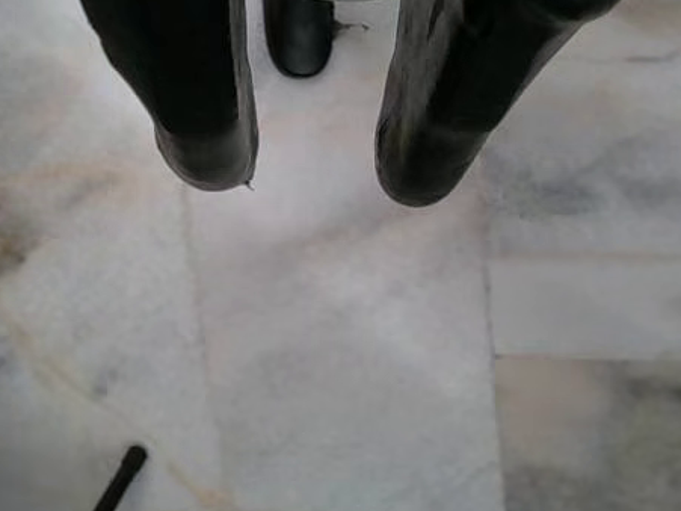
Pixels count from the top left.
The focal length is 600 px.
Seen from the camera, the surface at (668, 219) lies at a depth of 26.9 in.
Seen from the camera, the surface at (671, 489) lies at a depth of 29.4 in.
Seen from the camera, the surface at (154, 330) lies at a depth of 25.7 in.
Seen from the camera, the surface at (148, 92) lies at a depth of 2.6 in.
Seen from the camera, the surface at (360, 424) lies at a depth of 27.2 in.
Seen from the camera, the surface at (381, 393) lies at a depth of 27.1 in.
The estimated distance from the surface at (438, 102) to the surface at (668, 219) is 27.8 in.
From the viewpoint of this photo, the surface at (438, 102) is 2.8 in away.
